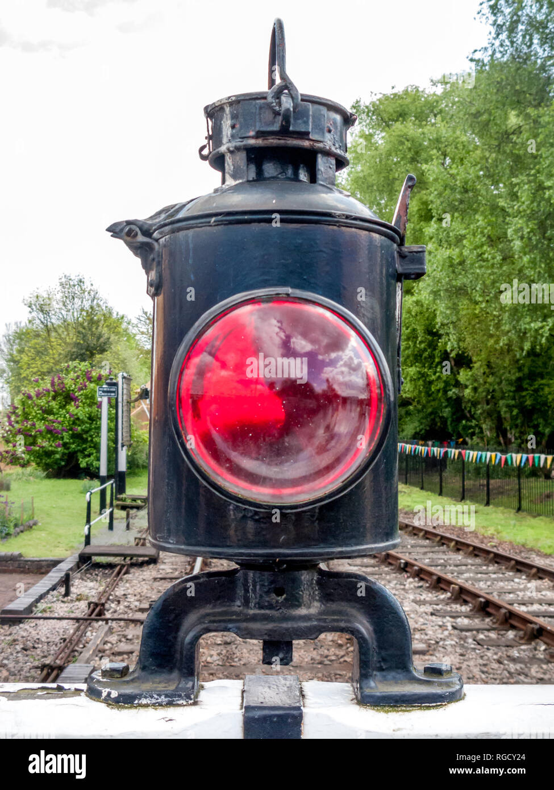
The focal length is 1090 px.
### Estimate the physical length of the black railway signal lamp from the picture. Answer in cm. Reply in plain English.
That's around 40.6 cm.

### 30 cm wide hole, the red lamp lens seen at (280, 400) pass or not
Yes.

### Tell me how far it is between the black railway signal lamp seen at (273, 399) and the red lamp lens seen at (280, 400). Answer in cm. Reply in plain English.
They're about 0.4 cm apart.

### What's the physical length of the cast iron lamp base, in cm? Reply in plain English.
Somewhere around 23.6 cm.

